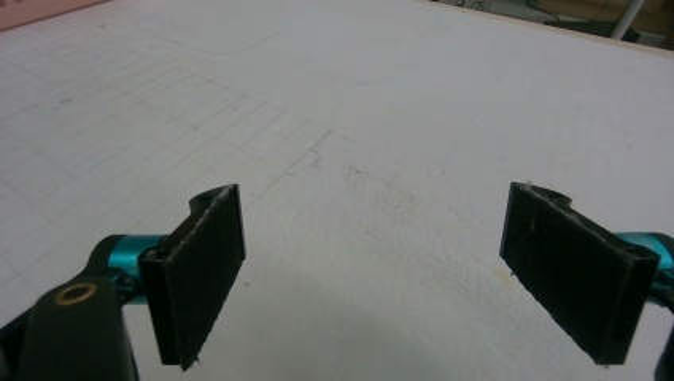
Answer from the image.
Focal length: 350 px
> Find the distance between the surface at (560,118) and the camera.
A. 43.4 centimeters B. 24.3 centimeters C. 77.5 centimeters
B
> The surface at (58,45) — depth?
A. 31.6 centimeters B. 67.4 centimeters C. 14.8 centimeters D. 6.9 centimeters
A
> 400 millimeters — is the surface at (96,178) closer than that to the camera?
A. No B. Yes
B
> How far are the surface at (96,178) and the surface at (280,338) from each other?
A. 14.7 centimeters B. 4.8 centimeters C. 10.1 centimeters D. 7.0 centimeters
A
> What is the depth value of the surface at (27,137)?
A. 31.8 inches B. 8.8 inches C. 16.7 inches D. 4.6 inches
B
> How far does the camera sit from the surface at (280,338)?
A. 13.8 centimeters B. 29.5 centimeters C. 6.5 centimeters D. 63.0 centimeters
A
